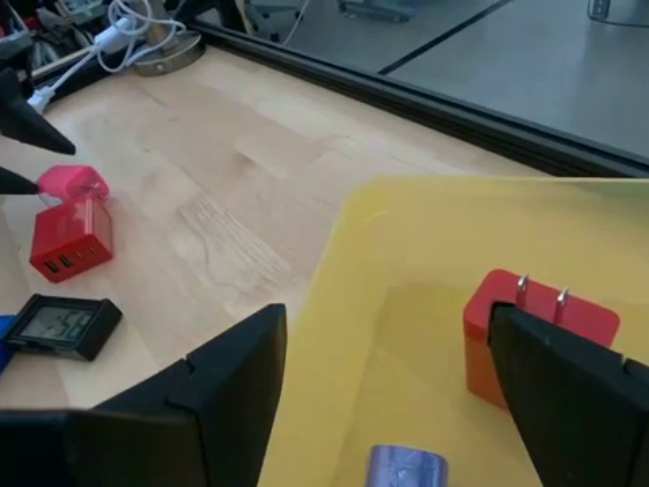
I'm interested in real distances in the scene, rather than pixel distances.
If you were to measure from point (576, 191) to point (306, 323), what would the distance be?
120 mm

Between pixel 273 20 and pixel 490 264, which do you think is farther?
pixel 273 20

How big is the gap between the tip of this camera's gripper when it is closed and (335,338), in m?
0.08

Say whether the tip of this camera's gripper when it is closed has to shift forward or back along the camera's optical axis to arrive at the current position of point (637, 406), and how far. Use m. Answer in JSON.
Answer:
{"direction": "back", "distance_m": 0.052}

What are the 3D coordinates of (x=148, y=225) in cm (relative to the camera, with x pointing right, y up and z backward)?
(-13.4, 1.4, -33.9)

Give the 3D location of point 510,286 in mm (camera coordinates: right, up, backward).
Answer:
(67, -15, -154)

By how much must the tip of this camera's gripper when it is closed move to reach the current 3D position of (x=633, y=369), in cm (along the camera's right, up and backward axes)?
(3.4, 0.0, 4.2)

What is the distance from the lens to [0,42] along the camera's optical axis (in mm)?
380

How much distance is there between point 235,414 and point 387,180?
0.15m

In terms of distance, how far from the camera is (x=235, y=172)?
1.185ft

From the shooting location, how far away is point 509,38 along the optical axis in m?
2.26

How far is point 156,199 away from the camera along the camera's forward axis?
0.36m

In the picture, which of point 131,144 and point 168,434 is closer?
point 168,434

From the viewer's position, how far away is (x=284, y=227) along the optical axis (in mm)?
297

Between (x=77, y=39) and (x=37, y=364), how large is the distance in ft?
7.12

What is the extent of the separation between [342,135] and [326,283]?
0.21 metres

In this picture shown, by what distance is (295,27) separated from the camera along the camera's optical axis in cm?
304.2

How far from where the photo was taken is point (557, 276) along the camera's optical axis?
205mm

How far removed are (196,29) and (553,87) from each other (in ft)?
5.74

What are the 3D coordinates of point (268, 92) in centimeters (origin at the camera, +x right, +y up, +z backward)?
(-5.7, 15.5, -45.2)

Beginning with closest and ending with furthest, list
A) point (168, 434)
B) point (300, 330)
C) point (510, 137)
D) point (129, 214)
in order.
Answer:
point (168, 434), point (300, 330), point (510, 137), point (129, 214)

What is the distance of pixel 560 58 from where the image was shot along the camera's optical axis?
1998 millimetres

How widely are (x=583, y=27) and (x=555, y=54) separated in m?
0.30

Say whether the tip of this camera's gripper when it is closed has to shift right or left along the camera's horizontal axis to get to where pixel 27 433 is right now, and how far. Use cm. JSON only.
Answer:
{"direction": "left", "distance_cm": 3.9}

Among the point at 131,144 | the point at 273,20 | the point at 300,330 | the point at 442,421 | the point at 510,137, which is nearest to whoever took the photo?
the point at 300,330

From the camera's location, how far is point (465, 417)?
0.595 ft

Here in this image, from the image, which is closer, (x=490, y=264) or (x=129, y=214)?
(x=490, y=264)
